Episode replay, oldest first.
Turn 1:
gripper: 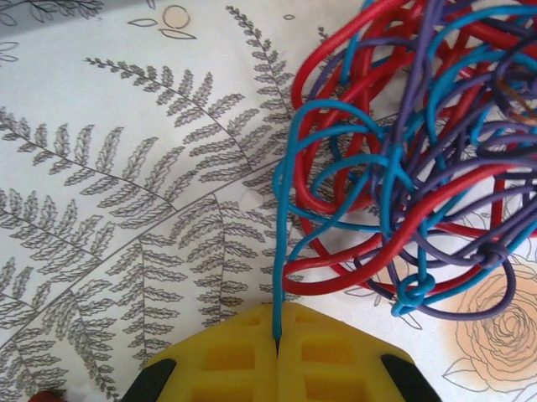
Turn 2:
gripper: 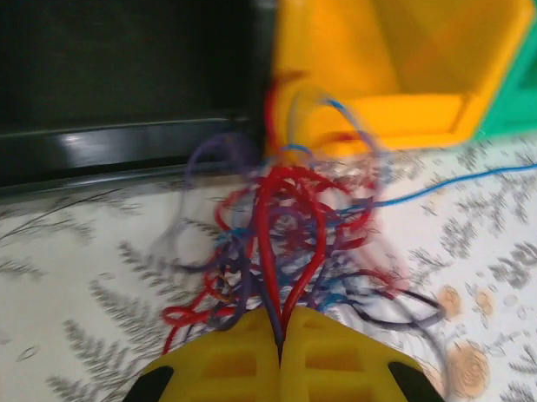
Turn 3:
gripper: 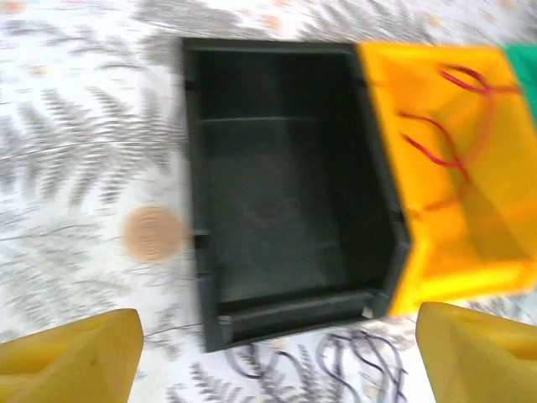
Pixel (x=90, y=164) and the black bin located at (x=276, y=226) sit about 0.144 metres from each other.
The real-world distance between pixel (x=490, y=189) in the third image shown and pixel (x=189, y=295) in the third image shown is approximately 0.243 metres.
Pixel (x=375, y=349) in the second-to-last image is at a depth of 0.068 metres.
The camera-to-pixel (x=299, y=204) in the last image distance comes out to 0.256 metres.
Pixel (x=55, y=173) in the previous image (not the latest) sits 0.123 metres from the camera.
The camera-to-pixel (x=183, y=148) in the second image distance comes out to 0.133 metres.
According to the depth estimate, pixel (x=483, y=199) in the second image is 0.219 metres from the camera.
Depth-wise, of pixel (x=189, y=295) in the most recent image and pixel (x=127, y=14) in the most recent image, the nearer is pixel (x=189, y=295) in the most recent image.
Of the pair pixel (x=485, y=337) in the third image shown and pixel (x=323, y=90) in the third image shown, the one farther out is pixel (x=323, y=90) in the third image shown.
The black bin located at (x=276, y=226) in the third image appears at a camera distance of 0.247 metres.
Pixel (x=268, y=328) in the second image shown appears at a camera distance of 0.080 metres.
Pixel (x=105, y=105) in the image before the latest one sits 0.160 metres from the camera.
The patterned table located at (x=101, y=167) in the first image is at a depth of 0.091 metres.
